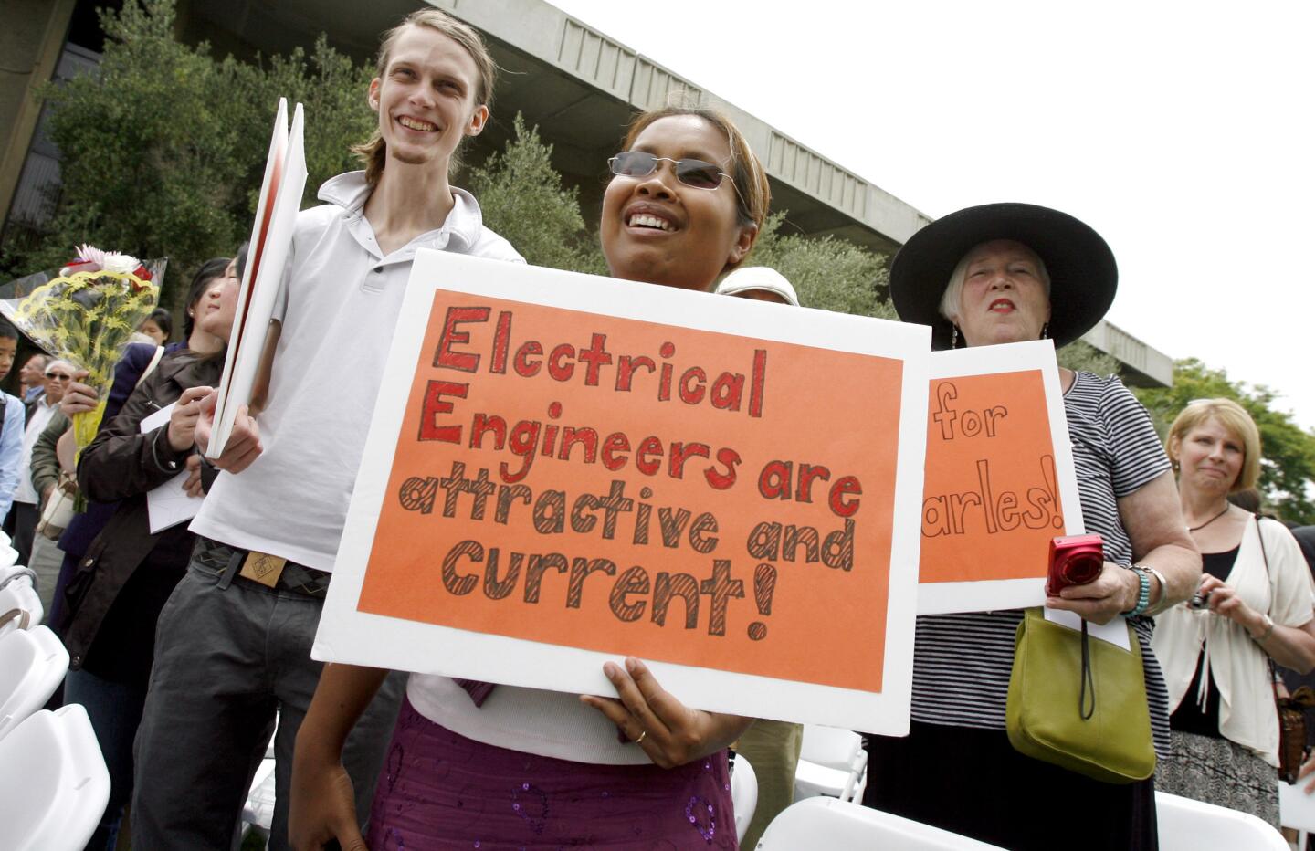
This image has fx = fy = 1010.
1. Out of the woman's sunglasses at (681, 167) and the black wide-brim hat at (1027, 227), which has the greater longest dimension?
black wide-brim hat
2. Estimate the distance between the camera and the woman's sunglasses at (681, 167). [centimeters] Just the number.
123
3. How far does the black wide-brim hat at (1027, 227) lie from the point of view of this shot (centimeters)? Just the number.
170
4. need distance the black wide-brim hat at (1027, 227) to the woman's sunglasses at (681, 167)
[centimeters] Just the number.
76
